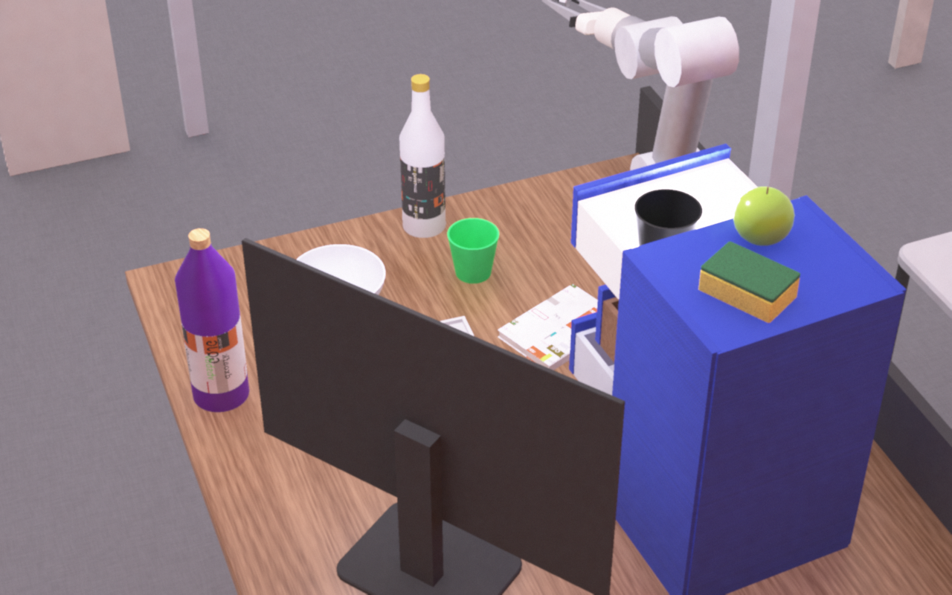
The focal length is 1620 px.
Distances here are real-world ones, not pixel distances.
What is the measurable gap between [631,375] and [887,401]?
1.559 feet

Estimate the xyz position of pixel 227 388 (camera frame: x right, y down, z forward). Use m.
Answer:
(-0.379, 0.139, 2.464)

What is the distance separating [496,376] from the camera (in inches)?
75.97

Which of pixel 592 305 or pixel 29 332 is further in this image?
pixel 29 332

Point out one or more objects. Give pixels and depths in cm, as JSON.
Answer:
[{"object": "bottle", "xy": [422, 166], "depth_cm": 272.9}, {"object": "book", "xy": [549, 327], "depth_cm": 261.8}]

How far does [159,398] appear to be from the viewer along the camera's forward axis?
362.1 cm

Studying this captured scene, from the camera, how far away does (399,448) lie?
6.808 feet

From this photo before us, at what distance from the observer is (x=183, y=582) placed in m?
3.212

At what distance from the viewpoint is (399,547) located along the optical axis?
7.230ft

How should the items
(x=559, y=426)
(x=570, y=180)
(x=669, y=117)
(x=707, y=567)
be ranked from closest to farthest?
(x=559, y=426) < (x=707, y=567) < (x=669, y=117) < (x=570, y=180)

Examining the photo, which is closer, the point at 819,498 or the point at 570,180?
the point at 819,498

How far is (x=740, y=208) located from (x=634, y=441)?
1.184 ft

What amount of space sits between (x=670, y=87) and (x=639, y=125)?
443 millimetres

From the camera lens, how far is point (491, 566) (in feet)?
7.348

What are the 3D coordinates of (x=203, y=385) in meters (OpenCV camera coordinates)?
(-0.414, 0.134, 2.458)

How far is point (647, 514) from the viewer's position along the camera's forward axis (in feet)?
7.241

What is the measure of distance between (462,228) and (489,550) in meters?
0.668

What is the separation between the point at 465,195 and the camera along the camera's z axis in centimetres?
292.3
